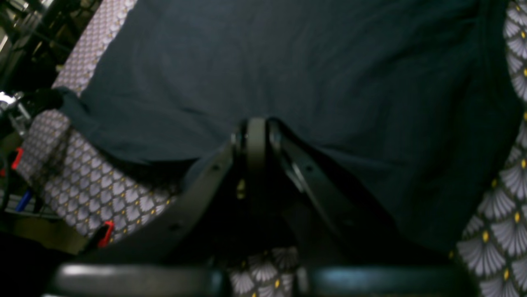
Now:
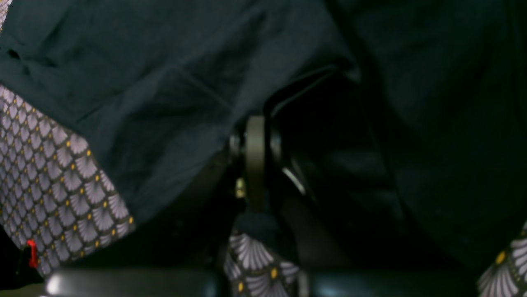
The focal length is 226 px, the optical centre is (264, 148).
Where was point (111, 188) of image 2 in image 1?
hidden
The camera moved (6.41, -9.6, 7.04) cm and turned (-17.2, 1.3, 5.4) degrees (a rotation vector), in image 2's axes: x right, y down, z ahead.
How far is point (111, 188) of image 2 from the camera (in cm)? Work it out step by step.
Same point in image 1: hidden, so can't triangulate
Depth ≈ 20.2 cm
